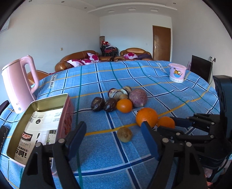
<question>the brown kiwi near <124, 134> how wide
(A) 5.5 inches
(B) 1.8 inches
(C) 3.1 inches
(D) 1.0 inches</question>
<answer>(D)</answer>
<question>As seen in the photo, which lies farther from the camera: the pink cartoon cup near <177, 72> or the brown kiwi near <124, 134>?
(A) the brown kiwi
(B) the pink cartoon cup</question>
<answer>(B)</answer>
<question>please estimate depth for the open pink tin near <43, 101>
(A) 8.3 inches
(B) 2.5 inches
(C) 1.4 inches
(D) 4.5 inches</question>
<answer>(A)</answer>
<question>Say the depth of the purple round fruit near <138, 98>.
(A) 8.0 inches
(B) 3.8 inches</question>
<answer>(A)</answer>
